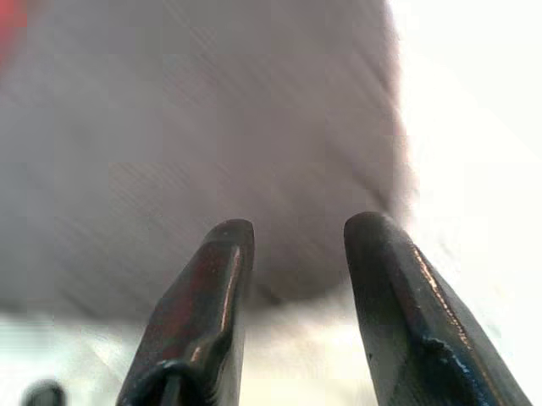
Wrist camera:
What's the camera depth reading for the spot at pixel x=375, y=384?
about 76 mm
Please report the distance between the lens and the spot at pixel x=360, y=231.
about 87 mm
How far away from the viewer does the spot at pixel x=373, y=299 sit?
about 72 mm
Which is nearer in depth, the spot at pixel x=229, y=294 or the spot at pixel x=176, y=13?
the spot at pixel x=229, y=294
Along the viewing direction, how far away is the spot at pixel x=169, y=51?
about 164 mm
